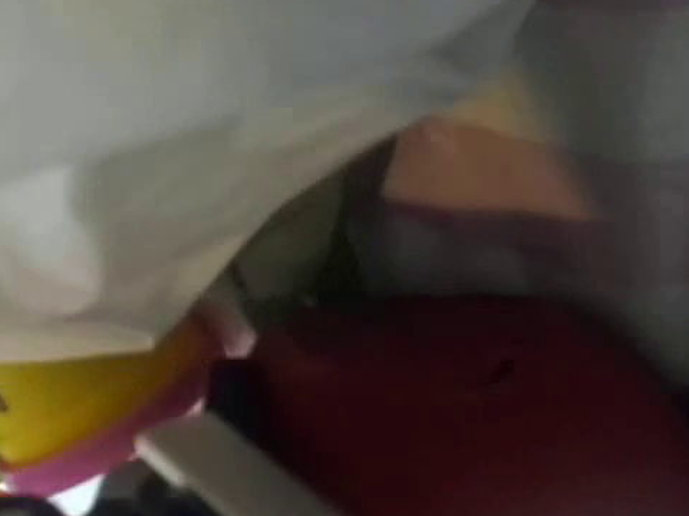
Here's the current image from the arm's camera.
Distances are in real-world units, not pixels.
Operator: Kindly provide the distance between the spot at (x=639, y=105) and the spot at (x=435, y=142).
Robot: approx. 3.3 centimeters
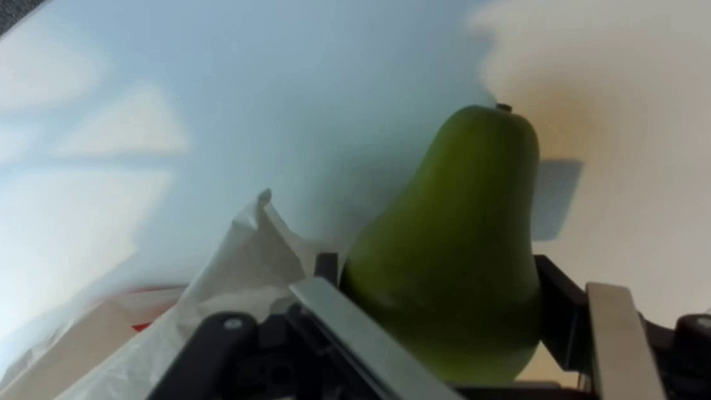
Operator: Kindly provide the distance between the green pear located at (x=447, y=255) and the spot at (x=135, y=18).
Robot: approx. 12.3 centimeters
